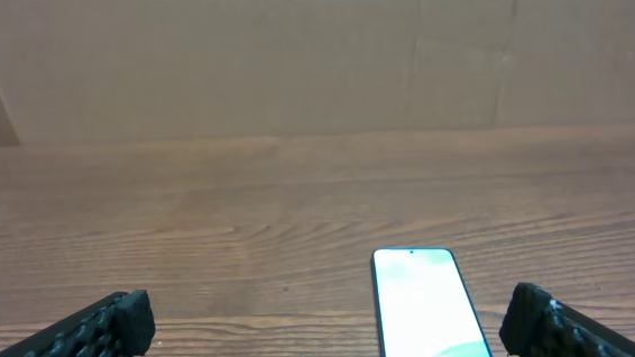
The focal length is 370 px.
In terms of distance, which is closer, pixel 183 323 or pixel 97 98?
pixel 183 323

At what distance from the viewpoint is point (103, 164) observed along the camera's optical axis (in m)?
0.552

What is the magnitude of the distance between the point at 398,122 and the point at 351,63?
0.129 m

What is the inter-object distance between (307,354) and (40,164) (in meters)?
0.538

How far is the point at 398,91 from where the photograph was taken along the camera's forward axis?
1.950 feet

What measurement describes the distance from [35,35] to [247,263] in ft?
1.666

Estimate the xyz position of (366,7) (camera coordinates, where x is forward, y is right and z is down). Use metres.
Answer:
(0.538, 0.072, -0.252)

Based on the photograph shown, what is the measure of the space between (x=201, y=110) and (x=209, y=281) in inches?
13.93

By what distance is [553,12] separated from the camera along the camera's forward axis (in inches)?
21.42

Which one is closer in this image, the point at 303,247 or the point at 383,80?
the point at 303,247

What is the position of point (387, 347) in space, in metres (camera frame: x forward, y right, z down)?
(0.266, 0.052, 0.124)

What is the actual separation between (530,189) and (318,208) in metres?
0.265

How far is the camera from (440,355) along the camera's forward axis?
261 millimetres

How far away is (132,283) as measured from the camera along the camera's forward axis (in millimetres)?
334

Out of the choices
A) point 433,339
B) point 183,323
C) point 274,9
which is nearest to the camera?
point 433,339

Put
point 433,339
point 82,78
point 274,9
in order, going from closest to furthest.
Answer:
point 433,339
point 274,9
point 82,78

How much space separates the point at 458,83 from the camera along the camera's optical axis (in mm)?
590

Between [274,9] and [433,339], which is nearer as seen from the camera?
[433,339]

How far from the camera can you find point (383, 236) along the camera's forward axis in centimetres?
38.0

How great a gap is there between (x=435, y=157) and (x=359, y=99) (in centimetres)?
15.9

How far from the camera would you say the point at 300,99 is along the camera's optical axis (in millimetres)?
599

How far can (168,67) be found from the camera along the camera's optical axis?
1.882ft

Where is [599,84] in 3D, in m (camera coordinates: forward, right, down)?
(0.592, 0.460, -0.153)
